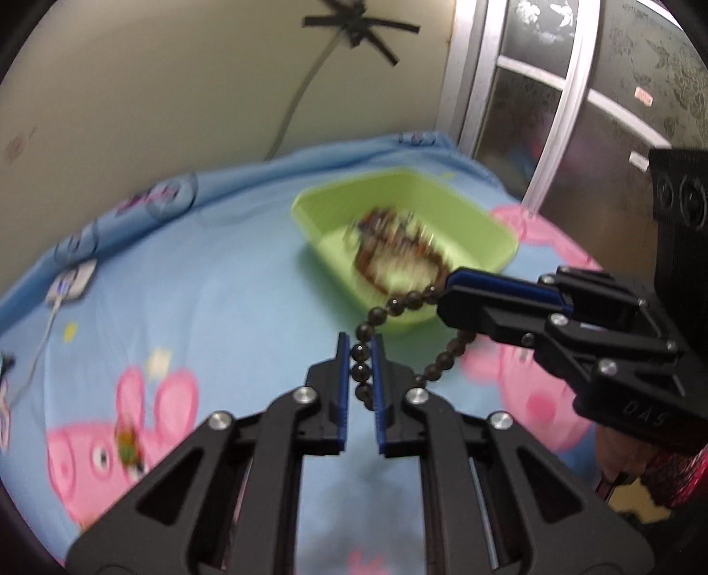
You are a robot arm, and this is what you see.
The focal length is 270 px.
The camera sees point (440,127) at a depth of 20.3 inches.
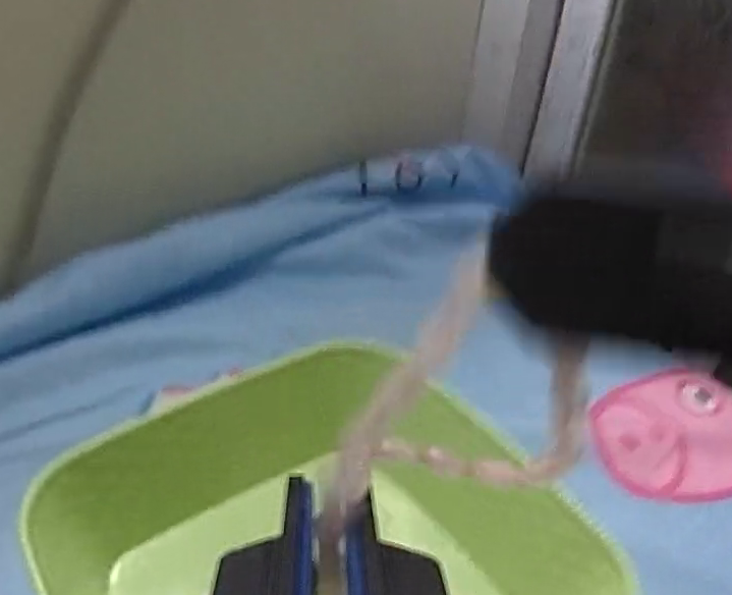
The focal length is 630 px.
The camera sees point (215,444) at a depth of 9.5 inches.
